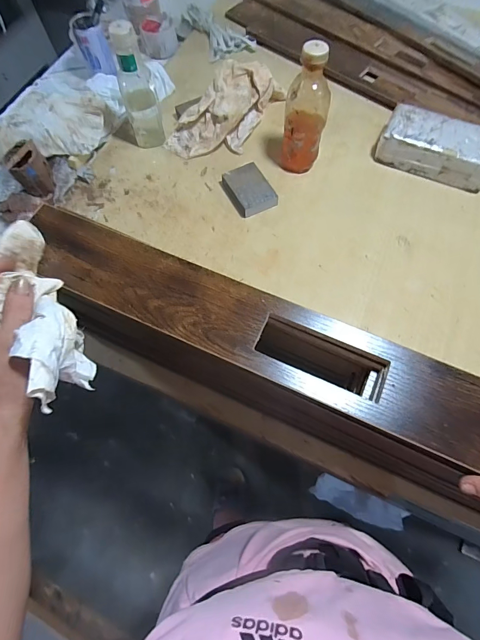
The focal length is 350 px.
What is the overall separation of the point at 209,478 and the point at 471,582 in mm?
899

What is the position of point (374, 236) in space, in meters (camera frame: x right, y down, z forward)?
(0.242, -0.150, 0.629)

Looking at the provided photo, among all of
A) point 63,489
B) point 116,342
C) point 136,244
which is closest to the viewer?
point 136,244

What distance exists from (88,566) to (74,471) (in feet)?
1.107

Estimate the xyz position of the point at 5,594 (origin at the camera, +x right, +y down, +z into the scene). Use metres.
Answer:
(-0.188, 0.220, 0.281)

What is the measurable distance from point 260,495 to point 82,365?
102.1 centimetres

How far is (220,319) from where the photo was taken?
36.1cm

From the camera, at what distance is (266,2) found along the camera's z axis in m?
0.886

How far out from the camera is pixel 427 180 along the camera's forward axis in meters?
0.671

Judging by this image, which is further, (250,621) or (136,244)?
(136,244)

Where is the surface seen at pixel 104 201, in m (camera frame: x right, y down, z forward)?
(-0.260, -0.228, 0.671)

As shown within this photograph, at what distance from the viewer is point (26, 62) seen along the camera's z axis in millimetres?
1566

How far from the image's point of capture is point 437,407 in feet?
1.058

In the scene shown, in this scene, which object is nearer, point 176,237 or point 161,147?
point 176,237

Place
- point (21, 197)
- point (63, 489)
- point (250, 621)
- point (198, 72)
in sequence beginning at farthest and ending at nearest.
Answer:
point (63, 489) > point (198, 72) > point (21, 197) > point (250, 621)

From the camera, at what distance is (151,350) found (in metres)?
0.522

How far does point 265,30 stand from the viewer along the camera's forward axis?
84.3 centimetres

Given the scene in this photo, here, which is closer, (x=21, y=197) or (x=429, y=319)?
(x=429, y=319)

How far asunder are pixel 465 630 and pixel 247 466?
80.9cm

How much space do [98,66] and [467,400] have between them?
3.102ft

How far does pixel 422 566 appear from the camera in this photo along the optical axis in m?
1.128

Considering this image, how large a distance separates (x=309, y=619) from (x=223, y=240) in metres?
0.534

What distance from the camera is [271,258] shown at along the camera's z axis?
61.6 centimetres
